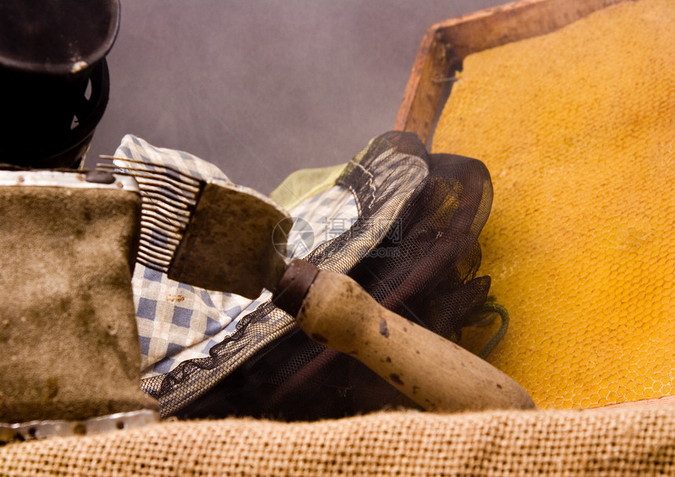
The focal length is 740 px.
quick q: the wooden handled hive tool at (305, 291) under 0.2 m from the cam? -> No.
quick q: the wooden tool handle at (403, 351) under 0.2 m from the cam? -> No.
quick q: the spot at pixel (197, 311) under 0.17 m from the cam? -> No.
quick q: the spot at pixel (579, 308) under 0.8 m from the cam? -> Yes.
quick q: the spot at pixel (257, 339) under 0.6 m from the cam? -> Yes.
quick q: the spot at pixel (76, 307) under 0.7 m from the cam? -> Yes.
